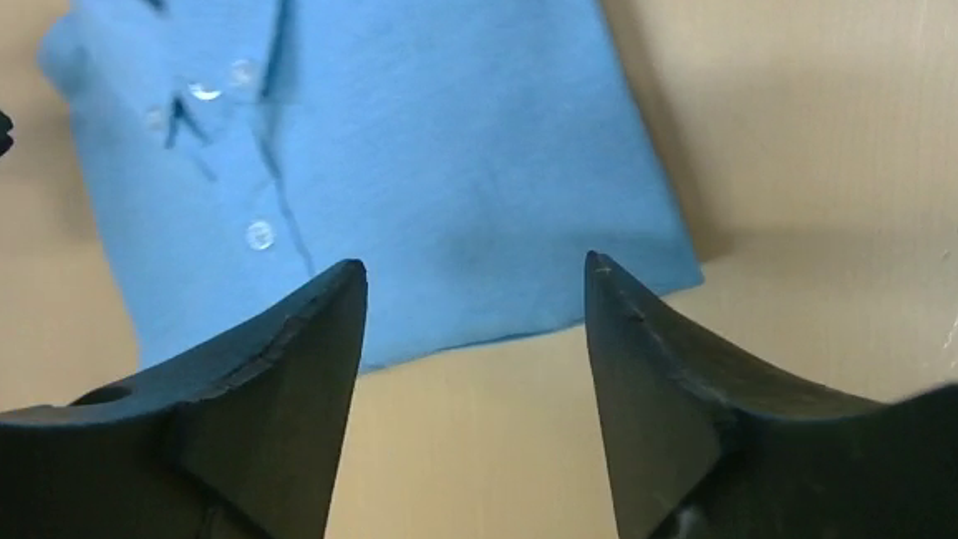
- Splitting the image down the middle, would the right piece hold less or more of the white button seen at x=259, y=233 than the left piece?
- Less.
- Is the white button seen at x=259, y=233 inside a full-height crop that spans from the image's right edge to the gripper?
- No.
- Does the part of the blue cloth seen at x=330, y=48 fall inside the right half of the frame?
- No.
